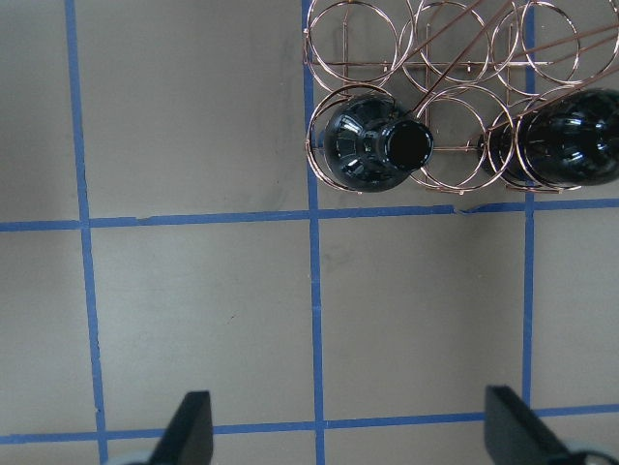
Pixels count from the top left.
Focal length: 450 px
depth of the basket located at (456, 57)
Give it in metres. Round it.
0.47 m
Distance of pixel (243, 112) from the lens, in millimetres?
470 mm
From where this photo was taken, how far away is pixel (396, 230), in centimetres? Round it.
49 cm
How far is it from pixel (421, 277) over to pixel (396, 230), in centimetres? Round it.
6 cm
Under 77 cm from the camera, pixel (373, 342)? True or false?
True
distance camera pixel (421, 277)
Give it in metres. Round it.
0.49 m
